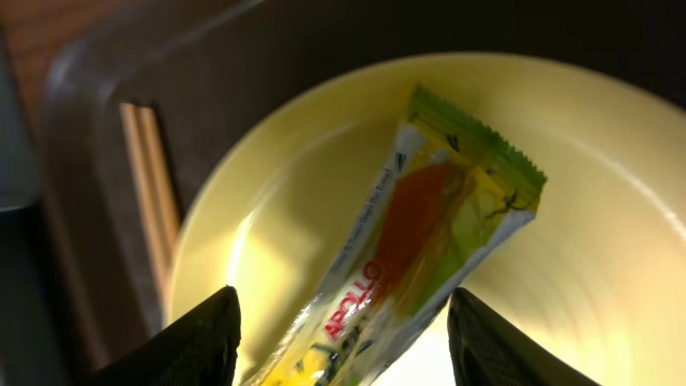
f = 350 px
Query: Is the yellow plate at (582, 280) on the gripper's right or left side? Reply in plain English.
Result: Relative to my fingers, the yellow plate at (582, 280) is on my right.
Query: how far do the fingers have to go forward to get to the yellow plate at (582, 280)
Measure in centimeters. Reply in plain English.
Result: To be level with the yellow plate at (582, 280), the gripper must still advance 1.6 centimeters.
